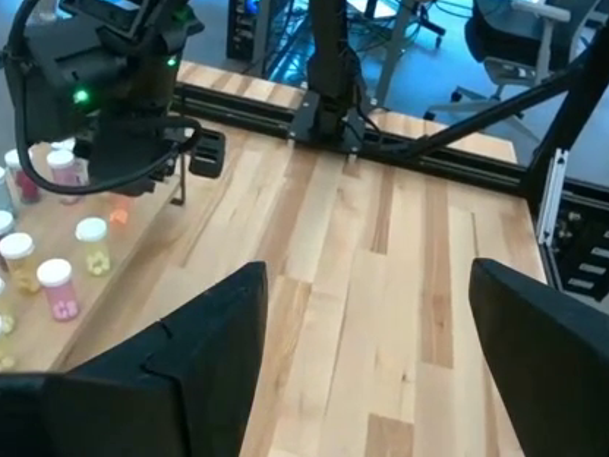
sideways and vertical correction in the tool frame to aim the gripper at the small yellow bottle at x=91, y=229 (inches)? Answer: Move the gripper 9.3 inches to the left and 5.0 inches down.
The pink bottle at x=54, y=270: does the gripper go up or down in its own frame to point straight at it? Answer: In the gripper's own frame, pointing straight at the pink bottle at x=54, y=270 requires the gripper to move down.
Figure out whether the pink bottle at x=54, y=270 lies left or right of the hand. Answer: Left, judging by the image.
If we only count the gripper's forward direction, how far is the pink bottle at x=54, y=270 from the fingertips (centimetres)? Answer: Roughly 26.7 centimetres ahead of the tips.
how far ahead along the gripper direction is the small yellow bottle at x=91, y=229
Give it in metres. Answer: Something like 0.318 metres.
